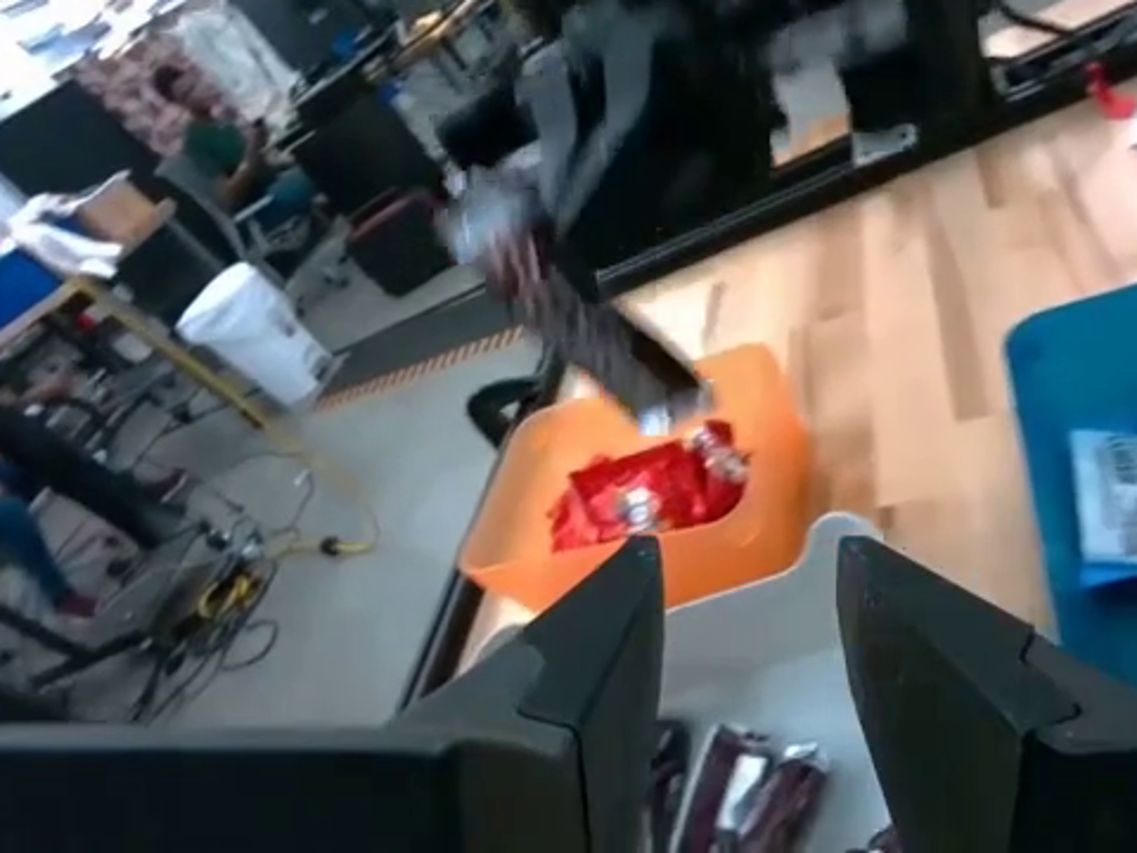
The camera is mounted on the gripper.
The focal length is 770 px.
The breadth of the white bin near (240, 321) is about 41.3 centimeters.
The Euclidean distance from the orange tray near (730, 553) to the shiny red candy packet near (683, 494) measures 6.0 centimeters.
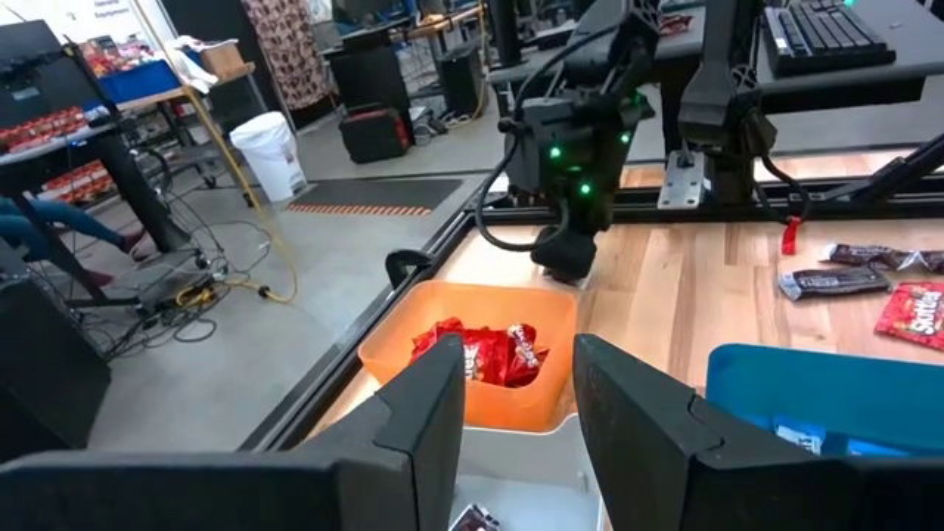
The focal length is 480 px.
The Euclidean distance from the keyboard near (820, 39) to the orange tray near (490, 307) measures 81.0 centimeters.
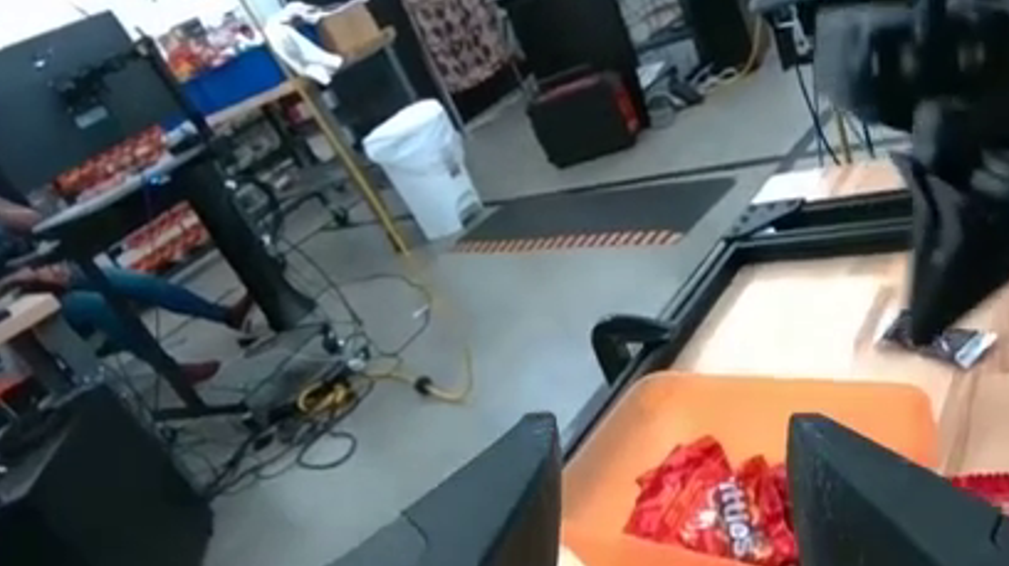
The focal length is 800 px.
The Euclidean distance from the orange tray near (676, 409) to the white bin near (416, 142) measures 373.7 centimeters.
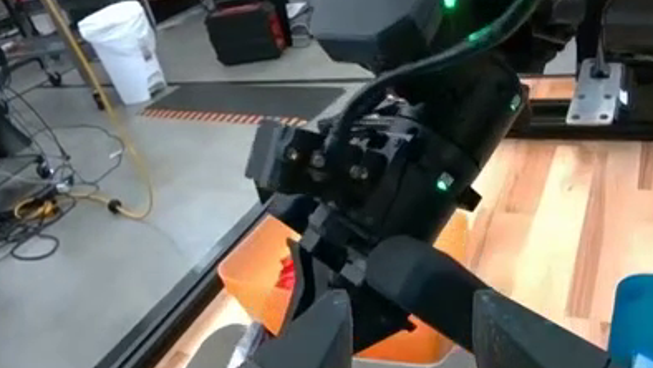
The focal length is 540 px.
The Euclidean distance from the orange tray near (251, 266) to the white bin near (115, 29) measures 374.2 centimeters.
